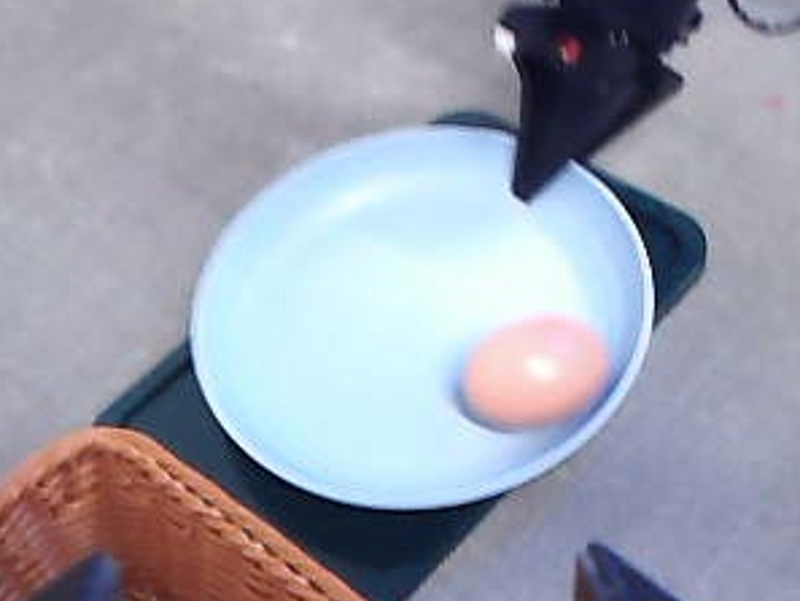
Question: To get to the plate near (343, 330) in this view, which way must the egg slide, left or right?
Answer: Left.

Question: In the robot's view, is the egg wider than 4 cm? Return a boolean.
Answer: True

